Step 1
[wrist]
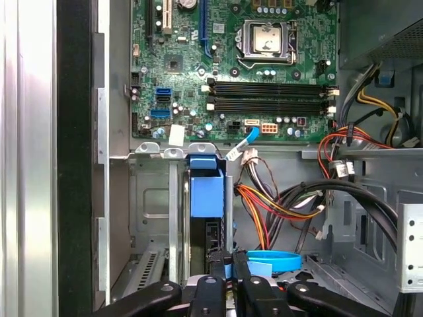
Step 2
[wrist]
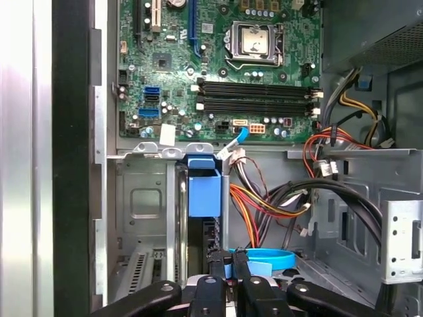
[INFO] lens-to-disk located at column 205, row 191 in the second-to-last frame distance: 0.171 m
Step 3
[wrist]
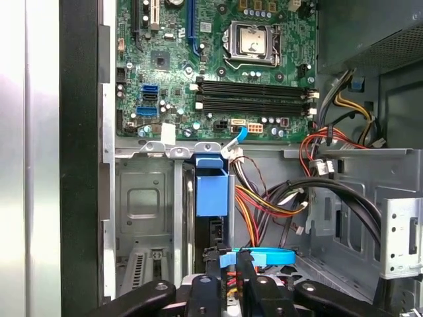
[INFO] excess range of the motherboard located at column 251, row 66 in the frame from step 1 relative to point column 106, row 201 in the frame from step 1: 0.157 m
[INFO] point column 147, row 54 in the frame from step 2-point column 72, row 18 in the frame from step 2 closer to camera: Point column 72, row 18 in the frame from step 2
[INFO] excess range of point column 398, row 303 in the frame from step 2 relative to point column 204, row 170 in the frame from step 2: 0.041 m
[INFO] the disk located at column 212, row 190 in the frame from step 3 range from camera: 0.172 m
